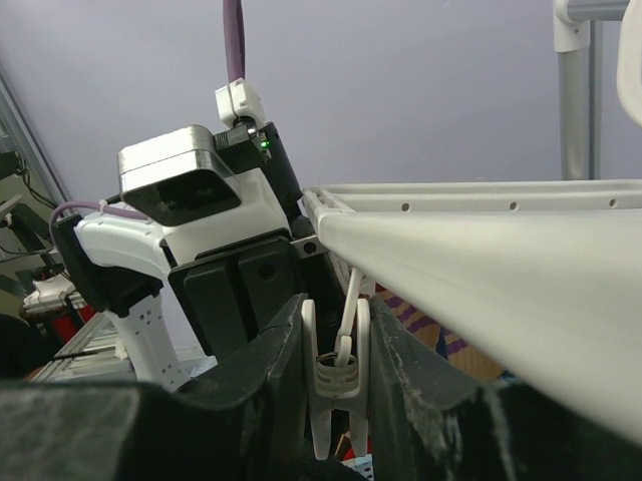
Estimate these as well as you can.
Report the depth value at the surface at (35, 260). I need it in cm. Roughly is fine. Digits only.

111

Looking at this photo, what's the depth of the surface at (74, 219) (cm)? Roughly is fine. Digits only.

48

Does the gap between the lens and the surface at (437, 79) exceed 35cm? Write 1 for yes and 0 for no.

1

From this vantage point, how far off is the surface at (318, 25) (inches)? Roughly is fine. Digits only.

29

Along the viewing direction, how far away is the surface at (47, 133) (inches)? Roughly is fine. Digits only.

35

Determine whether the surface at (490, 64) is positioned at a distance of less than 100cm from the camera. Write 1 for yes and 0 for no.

1

